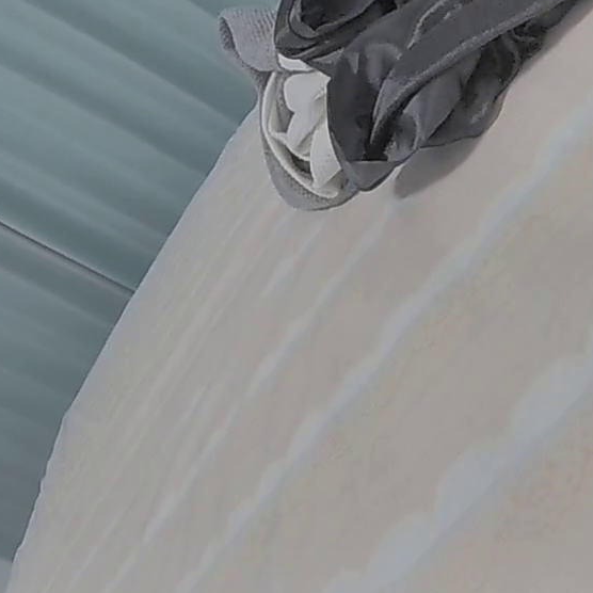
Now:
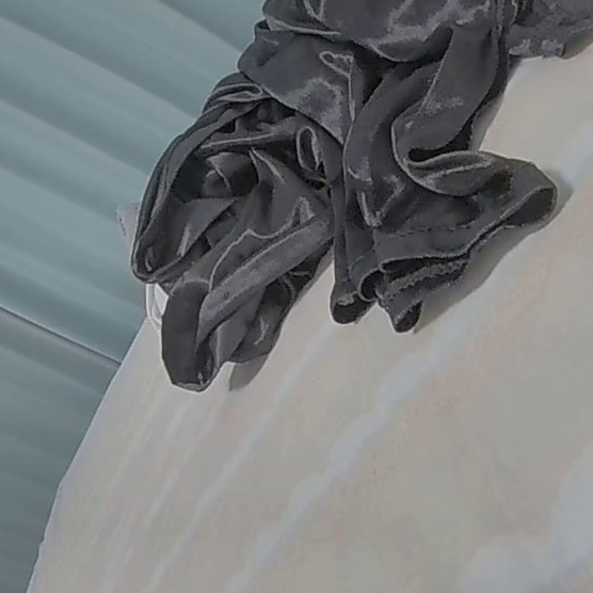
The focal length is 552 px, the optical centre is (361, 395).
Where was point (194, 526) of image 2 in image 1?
[386, 350]
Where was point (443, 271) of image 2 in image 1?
out of view
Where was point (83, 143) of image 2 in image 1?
[108, 50]
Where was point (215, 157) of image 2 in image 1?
out of view
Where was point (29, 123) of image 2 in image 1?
[50, 27]
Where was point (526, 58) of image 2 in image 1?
out of view
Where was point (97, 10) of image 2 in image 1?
out of view
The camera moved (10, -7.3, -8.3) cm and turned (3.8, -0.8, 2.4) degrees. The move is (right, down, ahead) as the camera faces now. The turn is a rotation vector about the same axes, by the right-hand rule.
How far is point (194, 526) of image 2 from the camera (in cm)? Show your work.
Match in image 1: (386, 350)
Lens distortion: too large to triangulate
Depth ≈ 28.3 cm
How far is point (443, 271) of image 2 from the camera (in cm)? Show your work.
Match in image 1: out of view, so can't triangulate
Depth ≈ 16.0 cm
